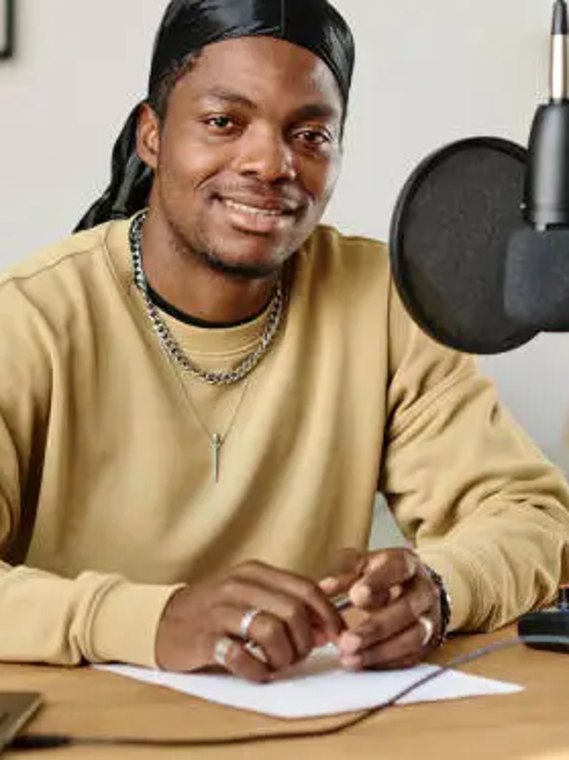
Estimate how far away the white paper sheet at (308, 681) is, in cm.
130.3
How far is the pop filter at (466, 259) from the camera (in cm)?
125.6
